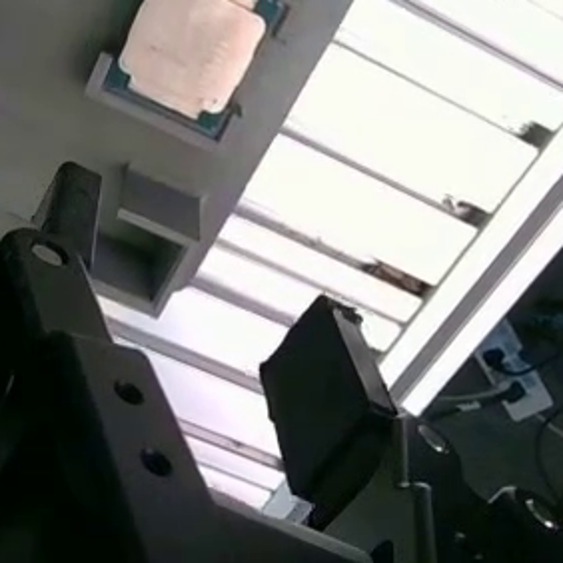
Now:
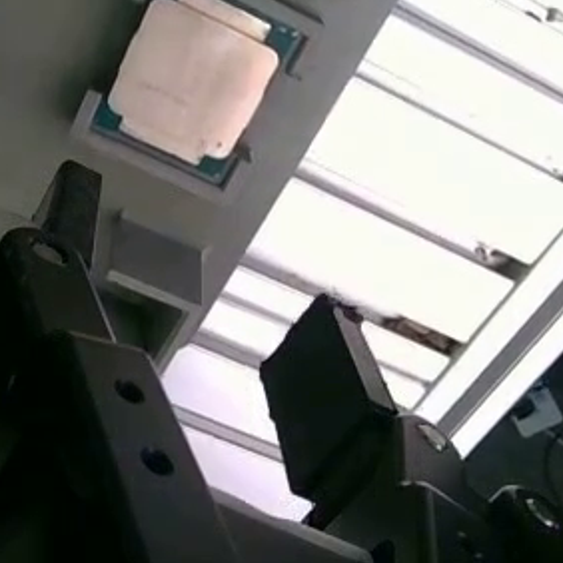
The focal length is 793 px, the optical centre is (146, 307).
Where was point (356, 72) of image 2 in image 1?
[333, 39]
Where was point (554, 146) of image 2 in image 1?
[509, 106]
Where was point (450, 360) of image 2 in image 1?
[421, 302]
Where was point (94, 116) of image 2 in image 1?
[106, 76]
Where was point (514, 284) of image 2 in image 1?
[477, 231]
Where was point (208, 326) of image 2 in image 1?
[205, 270]
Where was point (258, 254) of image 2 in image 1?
[250, 204]
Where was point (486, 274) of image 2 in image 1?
[453, 223]
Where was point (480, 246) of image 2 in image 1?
[447, 198]
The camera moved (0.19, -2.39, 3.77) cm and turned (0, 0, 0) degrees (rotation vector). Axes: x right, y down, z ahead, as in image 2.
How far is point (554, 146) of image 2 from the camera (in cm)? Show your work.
Same point in image 1: (509, 106)
Lens distortion: small
Corrected for the turn = (509, 106) rotated by (0, 0, 0) degrees = (509, 106)
Shift in x = 509 − 554 = -45 px
Pixels from centre = 509 − 146 = 363 px
Depth = (focal length × move right − pixels from centre × move ahead) / shift = (793 × 0.19 − 363 × 3.77) / (-45) = (150.67 − 1368.51) / (-45) = -1217.84 / (-45) = 27.1 cm
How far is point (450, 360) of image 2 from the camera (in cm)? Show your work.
Same point in image 1: (421, 302)
Lens distortion: small
Corrected for the turn = (421, 302) rotated by (0, 0, 0) degrees = (421, 302)
Shift in y = 302 − 360 = -58 px
Pixels from centre = 302 − 307 = -5 px
Depth = (focal length × move down − pixels from centre × move ahead) / shift = (793 × (-2.39) − (-5) × 3.77) / (-58) = (-1895.27 − (-18.85)) / (-58) = -1876.42 / (-58) = 32.4 cm
